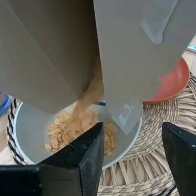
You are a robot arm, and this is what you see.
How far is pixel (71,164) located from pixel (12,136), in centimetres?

That's roughly 27.8 centimetres.

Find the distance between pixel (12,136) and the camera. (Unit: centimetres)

30.2 centimetres, roughly.

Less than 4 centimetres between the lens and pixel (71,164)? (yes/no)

No

